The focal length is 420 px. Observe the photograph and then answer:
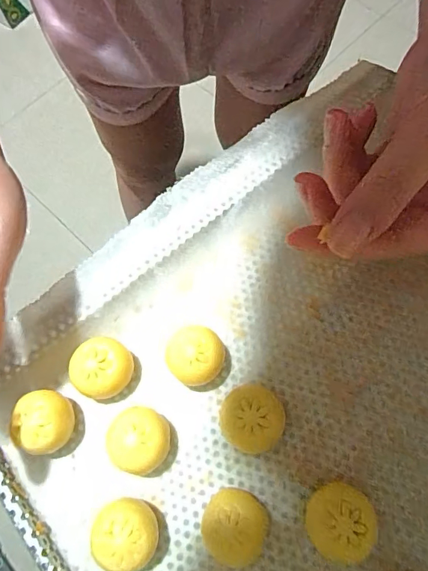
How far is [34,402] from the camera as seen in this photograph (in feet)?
0.622

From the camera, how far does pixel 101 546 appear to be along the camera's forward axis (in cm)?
16.7

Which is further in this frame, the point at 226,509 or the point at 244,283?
the point at 244,283

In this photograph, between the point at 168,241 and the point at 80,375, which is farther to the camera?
the point at 168,241

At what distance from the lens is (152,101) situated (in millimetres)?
545

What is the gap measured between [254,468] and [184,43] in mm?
397

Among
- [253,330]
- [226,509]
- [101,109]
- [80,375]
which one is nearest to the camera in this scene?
[226,509]

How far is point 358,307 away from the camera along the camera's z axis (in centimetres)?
21.8

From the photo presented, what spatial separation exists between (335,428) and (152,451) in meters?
0.085

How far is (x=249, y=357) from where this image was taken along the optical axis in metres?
0.214

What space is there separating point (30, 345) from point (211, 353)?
3.53 inches

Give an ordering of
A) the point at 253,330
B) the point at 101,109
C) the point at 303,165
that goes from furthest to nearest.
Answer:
the point at 101,109, the point at 303,165, the point at 253,330

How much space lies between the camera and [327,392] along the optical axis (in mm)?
205

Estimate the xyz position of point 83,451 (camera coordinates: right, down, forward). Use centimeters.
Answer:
(-6.2, 7.9, 20.2)

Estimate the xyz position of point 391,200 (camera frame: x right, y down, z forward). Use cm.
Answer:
(6.8, -3.3, 16.2)

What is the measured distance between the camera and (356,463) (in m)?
0.193

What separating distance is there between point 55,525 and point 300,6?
48.2 cm

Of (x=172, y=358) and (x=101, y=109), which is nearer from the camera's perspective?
(x=172, y=358)

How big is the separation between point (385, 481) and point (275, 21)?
0.436 m

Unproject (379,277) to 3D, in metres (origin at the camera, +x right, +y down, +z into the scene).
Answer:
(0.087, -0.004, 0.223)

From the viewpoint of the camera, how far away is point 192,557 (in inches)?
7.29

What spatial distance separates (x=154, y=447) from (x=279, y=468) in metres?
0.059

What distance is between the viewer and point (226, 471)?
19.6 centimetres
